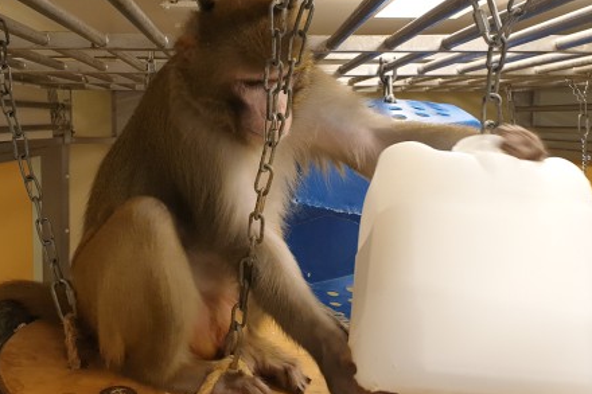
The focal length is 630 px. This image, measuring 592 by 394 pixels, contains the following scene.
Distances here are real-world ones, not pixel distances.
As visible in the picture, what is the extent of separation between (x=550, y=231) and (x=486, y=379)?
16 centimetres

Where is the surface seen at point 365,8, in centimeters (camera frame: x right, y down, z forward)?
(13, -35, 118)

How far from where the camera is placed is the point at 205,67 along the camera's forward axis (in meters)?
1.40

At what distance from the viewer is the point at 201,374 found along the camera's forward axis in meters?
1.27

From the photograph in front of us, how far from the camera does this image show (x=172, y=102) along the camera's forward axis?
1450mm

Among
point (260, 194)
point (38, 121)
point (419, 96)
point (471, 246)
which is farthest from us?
point (419, 96)

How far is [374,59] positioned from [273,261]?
1157 millimetres

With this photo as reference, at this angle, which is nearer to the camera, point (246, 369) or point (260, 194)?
point (260, 194)

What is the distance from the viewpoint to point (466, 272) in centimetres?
62

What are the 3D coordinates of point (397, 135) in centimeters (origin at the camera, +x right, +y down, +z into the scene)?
(25, -15, 158)

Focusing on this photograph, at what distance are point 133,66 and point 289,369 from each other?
1265 millimetres

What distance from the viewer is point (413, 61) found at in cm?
216

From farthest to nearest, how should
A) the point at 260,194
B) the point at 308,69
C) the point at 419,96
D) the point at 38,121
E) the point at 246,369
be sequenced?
the point at 419,96 → the point at 38,121 → the point at 308,69 → the point at 246,369 → the point at 260,194

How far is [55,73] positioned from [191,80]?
119cm

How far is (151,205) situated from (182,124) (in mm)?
232

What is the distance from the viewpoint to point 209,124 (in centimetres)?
142

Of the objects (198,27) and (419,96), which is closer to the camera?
(198,27)

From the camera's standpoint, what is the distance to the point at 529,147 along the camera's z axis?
748mm

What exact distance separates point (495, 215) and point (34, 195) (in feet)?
2.90

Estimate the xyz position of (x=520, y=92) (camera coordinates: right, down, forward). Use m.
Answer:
(1.43, -0.67, 4.13)

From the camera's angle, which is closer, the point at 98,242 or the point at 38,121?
the point at 98,242

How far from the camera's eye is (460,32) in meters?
1.50

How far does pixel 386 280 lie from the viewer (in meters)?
0.65
